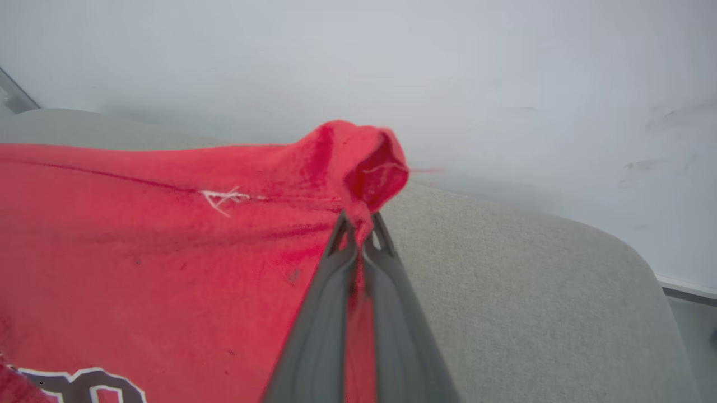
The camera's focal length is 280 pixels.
### Is point [273, 51] or point [548, 294] the nearer one?
point [548, 294]

### Estimate the camera's range to point [521, 371]. Report lengths in centimeters. Leave out the unit.
25

### Which is farther from the spot the photo was taken from, point [250, 64] or point [480, 18]?
point [250, 64]

### Checking: how far is point [71, 84] from point [494, 371]? Report lengths in centimeters. Leave out the unit.
96

### Which is closer: point [494, 371], point [71, 84]?
point [494, 371]

